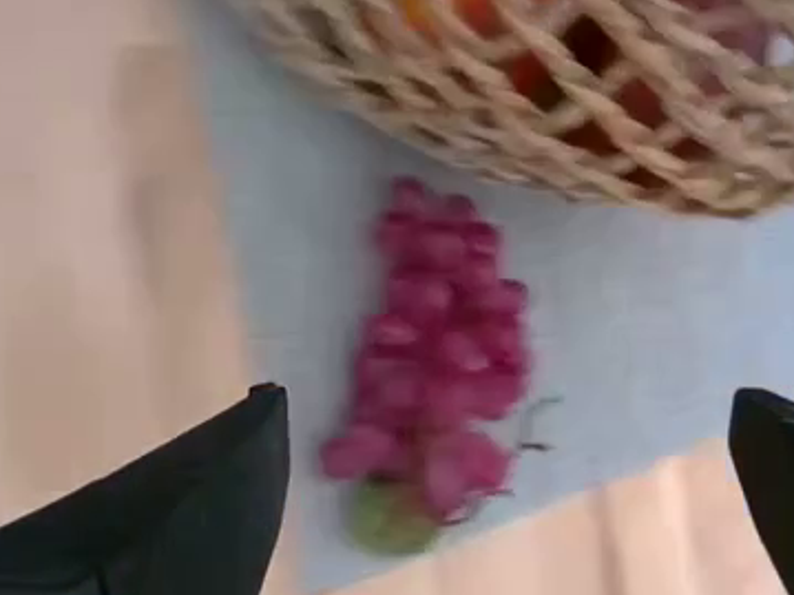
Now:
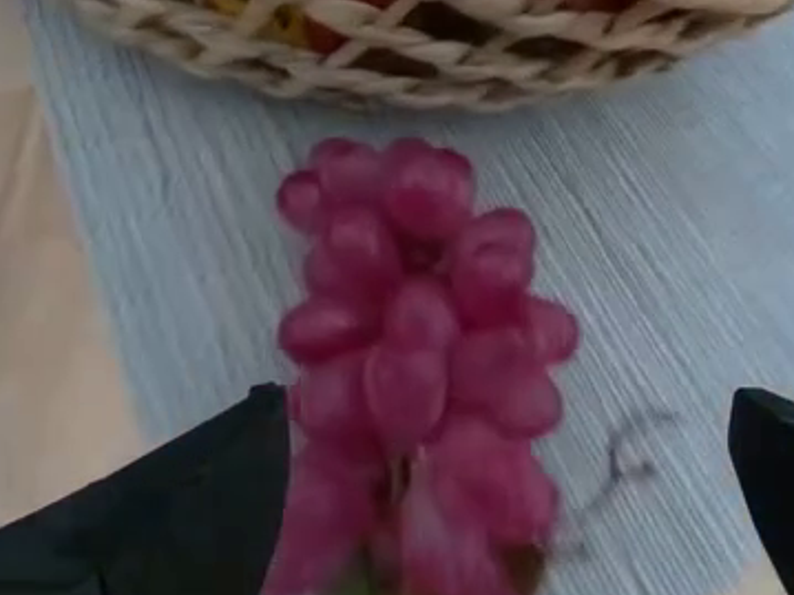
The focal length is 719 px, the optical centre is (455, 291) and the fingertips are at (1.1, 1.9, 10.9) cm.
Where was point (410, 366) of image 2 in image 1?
[440, 367]
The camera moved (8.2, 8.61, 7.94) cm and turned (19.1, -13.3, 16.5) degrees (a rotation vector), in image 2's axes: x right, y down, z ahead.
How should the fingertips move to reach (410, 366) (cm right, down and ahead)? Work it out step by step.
Match in image 1: (440, 367)
Lens distortion: small
Without the rotation = (440, 367) rotated by (-19.1, 13.3, -16.5) degrees = (679, 607)
Disparity in x = 679 - 410 = 269 px
Pixels from centre = 679 - 455 = 224 px
Depth = (focal length · move right - pixels from centre · move ahead) / disparity = (719 · 8.2 - 224 · 7.94) / 269 = (5895.8 - 1778.56) / 269 = 4117.24 / 269 = 15.3 cm
Right of the camera = (x - centre x) · depth / focal length = (410 - 455) · 15.3 / 719 = -1.0 cm
Down from the camera = (y - centre y) · depth / focal length = (366 - 291) · 15.3 / 719 = 1.6 cm
Offset = (right, down, depth) - fingertips = (-1.0, 1.6, 15.3) - (1.1, 1.9, 10.9) = (-2.1, -0.3, 4.4) cm
Between the fingers? no
